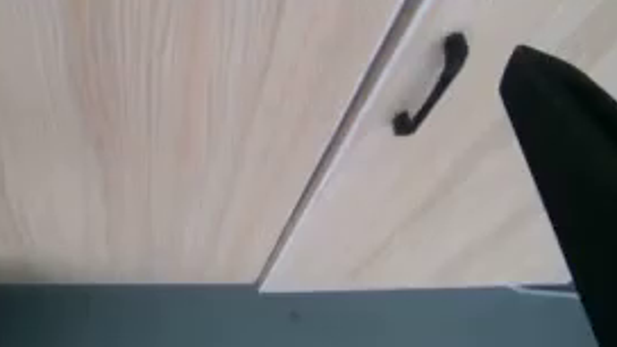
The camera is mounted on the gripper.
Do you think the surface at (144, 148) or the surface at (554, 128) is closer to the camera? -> surface at (554, 128)
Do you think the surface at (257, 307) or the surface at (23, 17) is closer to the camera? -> surface at (23, 17)
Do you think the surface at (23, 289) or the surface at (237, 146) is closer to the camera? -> surface at (237, 146)
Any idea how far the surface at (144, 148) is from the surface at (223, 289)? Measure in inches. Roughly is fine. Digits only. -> 19
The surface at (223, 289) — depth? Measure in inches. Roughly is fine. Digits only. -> 43
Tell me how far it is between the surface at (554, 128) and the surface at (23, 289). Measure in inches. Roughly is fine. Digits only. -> 40
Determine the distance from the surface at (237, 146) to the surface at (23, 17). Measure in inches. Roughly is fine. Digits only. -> 10
